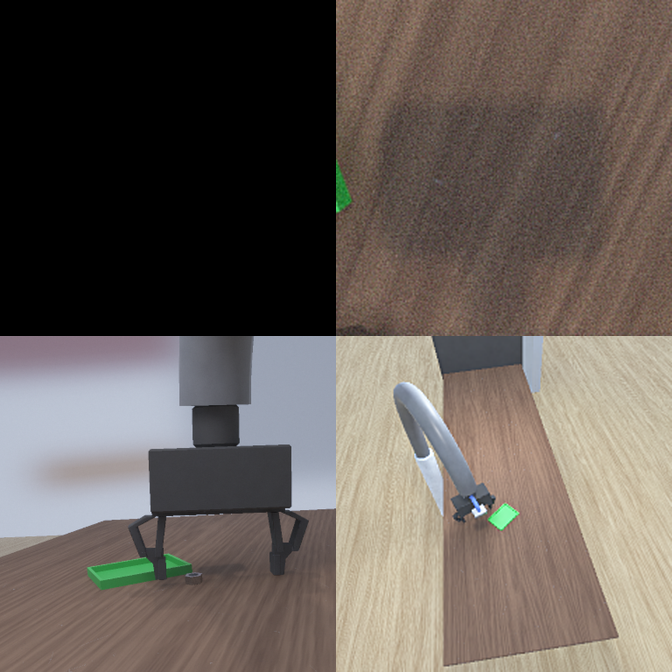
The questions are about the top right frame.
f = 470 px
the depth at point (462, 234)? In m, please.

0.112 metres

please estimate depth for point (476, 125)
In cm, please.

10.9 centimetres

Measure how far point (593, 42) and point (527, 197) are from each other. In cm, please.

3.8 centimetres

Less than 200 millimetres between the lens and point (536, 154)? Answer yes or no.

yes

